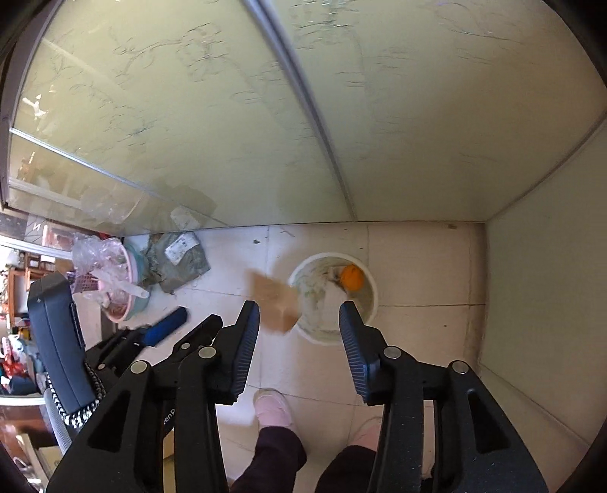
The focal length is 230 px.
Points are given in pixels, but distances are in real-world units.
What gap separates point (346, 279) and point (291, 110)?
1.152 feet

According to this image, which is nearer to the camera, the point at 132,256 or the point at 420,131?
the point at 420,131

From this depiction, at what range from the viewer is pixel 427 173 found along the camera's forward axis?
0.837ft

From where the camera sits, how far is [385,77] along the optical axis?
12.2 centimetres

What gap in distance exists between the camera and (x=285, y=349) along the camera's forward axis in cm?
60.8

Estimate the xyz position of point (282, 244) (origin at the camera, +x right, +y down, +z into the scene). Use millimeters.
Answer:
(-40, -18, 640)

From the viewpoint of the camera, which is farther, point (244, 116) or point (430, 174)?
point (430, 174)

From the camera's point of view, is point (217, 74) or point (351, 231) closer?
point (217, 74)

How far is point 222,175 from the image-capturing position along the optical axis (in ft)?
1.027

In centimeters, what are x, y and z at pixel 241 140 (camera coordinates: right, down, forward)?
(-5.8, -11.6, 22.3)

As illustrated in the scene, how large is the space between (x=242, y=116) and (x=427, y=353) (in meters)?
0.618

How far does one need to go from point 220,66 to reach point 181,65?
2.9cm

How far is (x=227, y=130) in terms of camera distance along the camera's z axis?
0.665 feet

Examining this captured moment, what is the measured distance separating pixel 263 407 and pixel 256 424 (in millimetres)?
135

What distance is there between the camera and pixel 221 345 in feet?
0.264

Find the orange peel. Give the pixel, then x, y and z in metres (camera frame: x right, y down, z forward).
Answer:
[352, 278], at (0.110, 0.055, 0.452)

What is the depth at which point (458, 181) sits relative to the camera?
25.5 centimetres

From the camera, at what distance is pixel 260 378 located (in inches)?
24.46
